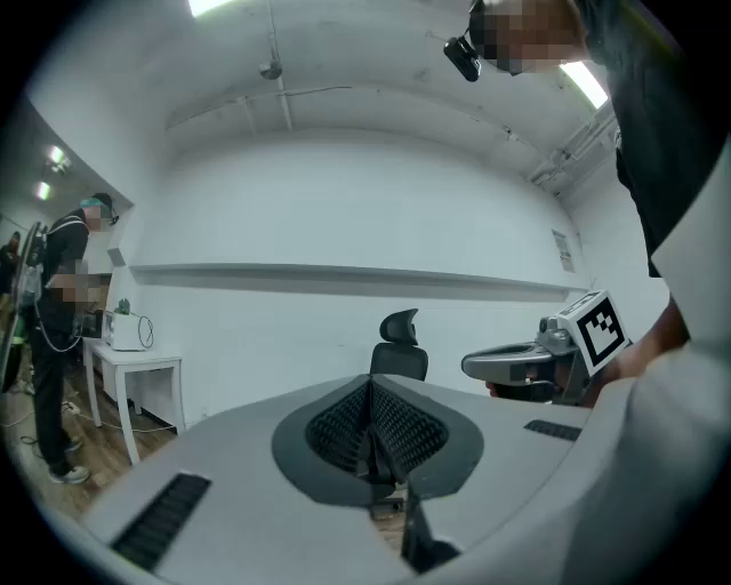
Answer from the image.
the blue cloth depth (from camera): not found
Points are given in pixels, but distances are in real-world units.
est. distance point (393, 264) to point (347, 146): 1230 millimetres
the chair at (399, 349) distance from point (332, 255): 667 millimetres
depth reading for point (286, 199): 1097 millimetres
